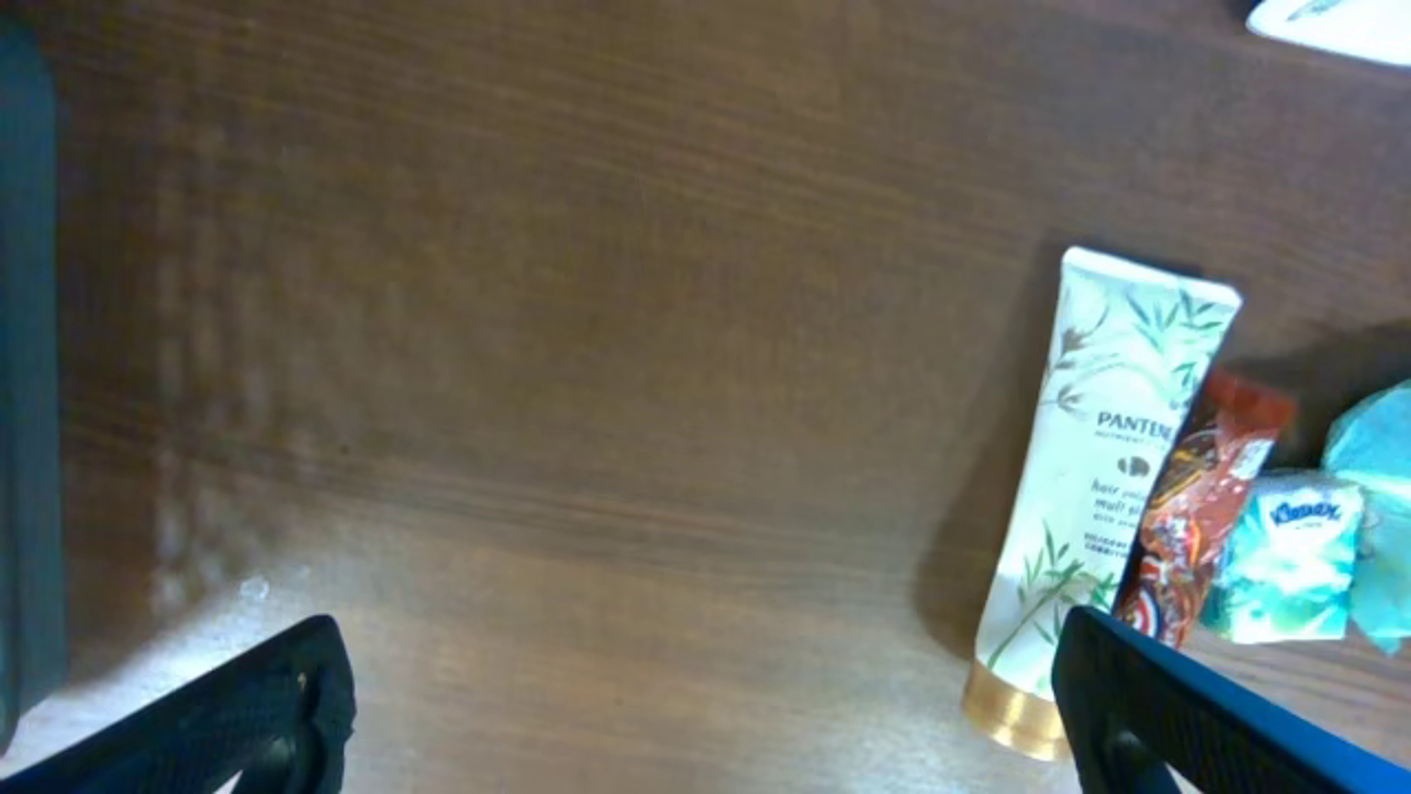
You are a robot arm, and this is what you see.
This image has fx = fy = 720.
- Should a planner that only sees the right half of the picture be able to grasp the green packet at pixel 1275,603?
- yes
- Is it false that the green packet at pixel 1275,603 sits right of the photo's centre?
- no
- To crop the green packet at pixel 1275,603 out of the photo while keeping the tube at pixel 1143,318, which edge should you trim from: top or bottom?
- bottom
